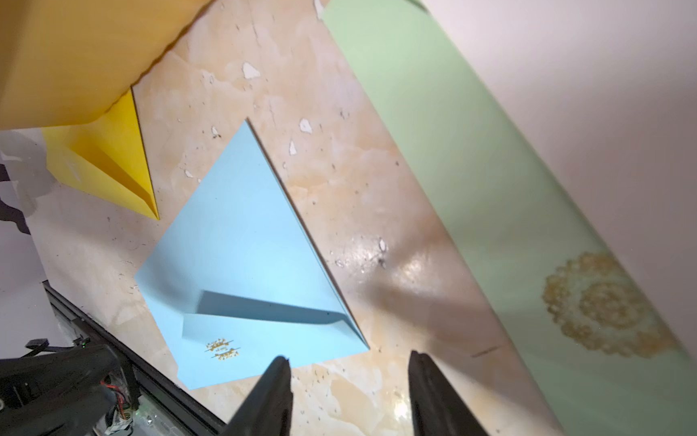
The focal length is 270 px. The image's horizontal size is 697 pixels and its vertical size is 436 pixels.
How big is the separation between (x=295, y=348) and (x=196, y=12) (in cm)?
15.4

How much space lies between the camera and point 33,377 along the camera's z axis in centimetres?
15.3

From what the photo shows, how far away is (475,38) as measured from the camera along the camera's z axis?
2.63 inches

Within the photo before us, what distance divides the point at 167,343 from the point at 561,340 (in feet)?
0.98

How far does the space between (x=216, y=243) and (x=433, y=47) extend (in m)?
0.15

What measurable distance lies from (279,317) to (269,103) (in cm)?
10.2

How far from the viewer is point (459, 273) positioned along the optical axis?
3.52 inches

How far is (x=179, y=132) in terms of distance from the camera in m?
0.16

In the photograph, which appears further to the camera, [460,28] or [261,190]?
[261,190]

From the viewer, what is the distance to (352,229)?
109 mm

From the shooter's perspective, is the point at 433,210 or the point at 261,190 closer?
the point at 433,210

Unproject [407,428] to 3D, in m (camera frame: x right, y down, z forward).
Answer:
(0.026, 0.086, 0.119)

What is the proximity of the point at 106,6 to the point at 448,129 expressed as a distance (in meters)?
0.12

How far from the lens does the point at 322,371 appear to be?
0.464 feet

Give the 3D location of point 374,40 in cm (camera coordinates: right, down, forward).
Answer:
(0.8, -5.1, 8.4)

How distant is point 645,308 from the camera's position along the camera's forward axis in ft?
0.21

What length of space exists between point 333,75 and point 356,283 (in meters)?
0.07

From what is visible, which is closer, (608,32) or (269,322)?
(608,32)

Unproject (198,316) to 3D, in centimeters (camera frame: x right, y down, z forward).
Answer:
(-10.8, 6.6, 19.7)

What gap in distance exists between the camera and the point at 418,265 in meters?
0.10

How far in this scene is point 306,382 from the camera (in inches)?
5.95

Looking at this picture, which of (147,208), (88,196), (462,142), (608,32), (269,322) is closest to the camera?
(608,32)

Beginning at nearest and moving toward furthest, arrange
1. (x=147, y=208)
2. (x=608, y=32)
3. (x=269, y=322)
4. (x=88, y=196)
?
(x=608, y=32) → (x=269, y=322) → (x=147, y=208) → (x=88, y=196)
